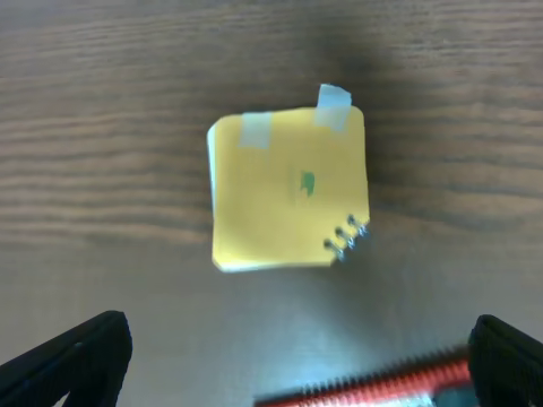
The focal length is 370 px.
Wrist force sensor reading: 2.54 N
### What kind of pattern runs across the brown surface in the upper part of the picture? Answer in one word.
Woodgrain

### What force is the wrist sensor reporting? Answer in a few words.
2.54 N

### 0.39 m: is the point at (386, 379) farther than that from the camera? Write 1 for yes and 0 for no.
0

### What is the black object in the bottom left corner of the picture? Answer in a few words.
A gripper finger

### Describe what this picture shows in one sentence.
A yellow, roughly square item with pale tape on its top edge and small metal coils at one corner lies on a dark wood-look surface, with a red ridged object partly visible below it and black gripper fingers at the bottom corners.

